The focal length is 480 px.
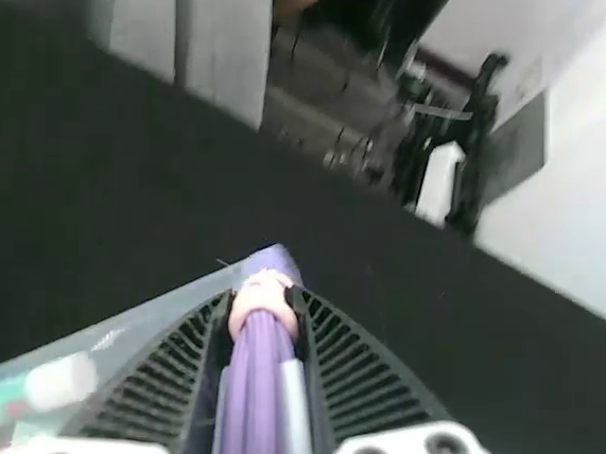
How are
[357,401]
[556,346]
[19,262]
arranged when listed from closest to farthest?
[357,401]
[19,262]
[556,346]

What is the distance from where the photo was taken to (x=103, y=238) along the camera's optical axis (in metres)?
0.294

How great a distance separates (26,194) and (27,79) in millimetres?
86

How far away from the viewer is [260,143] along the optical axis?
1.178ft

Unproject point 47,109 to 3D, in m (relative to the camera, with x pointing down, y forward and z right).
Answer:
(-0.077, 0.316, -0.168)

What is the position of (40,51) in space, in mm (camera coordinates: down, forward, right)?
(-121, 332, -180)

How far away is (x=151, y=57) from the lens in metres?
0.435

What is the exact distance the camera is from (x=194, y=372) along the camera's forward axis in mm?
98

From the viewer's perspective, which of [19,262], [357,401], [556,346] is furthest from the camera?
[556,346]

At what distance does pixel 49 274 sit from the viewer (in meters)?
0.276

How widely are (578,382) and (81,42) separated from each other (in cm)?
44.9

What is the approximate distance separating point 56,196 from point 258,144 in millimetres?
140

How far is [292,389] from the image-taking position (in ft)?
0.338

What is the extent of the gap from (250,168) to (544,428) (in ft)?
0.923

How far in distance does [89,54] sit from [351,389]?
0.336 m

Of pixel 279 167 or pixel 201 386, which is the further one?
pixel 279 167

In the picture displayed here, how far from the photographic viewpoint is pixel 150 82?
35.0 cm

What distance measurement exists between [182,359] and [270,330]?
23mm

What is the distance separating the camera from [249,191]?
34.1 centimetres

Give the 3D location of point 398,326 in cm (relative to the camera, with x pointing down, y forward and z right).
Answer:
(7.0, 33.7, 6.7)

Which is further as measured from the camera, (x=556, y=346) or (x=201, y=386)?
(x=556, y=346)

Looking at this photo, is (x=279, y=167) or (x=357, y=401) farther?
(x=279, y=167)

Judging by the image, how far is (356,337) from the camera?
10.8 centimetres
